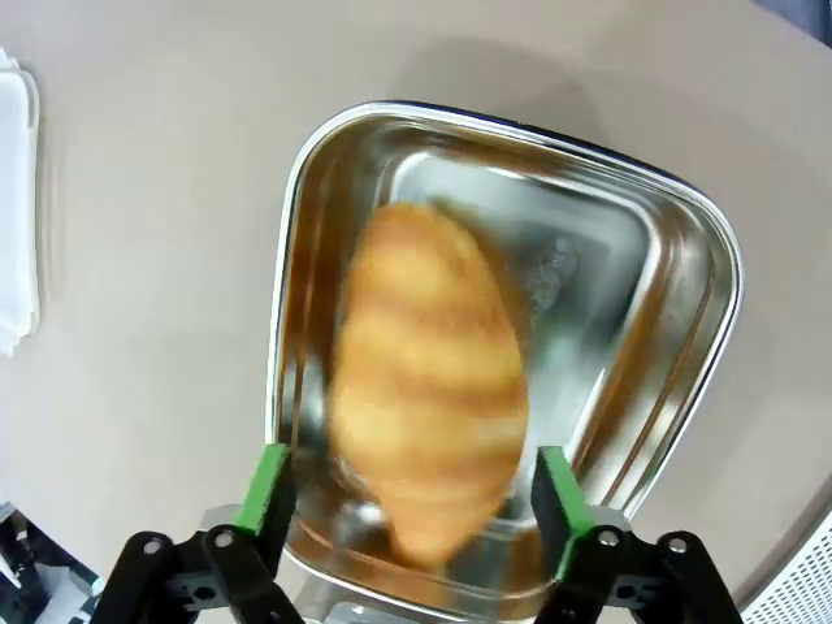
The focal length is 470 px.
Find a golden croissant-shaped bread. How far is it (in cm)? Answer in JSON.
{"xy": [429, 402], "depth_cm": 14.4}
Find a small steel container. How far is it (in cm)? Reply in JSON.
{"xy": [625, 254], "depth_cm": 15.5}
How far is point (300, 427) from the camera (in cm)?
17.7
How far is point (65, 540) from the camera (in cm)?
39.7
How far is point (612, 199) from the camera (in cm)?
14.9
